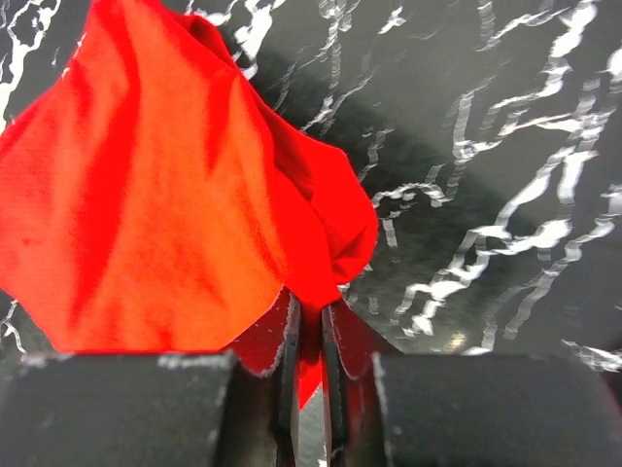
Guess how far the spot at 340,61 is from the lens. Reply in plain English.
I'd estimate 23.2 centimeters.
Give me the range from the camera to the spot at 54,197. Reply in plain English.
That's 21.9 centimeters.
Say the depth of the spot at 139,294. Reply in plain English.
Close to 21.2 centimeters.
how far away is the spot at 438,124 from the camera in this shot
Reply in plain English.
It's roughly 23.1 centimeters from the lens.
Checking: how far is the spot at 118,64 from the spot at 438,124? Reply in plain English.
Somewhere around 18.6 centimeters.
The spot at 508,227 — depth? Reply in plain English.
Maybe 23.3 centimeters.
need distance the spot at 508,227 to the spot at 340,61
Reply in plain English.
That's roughly 14.5 centimeters.
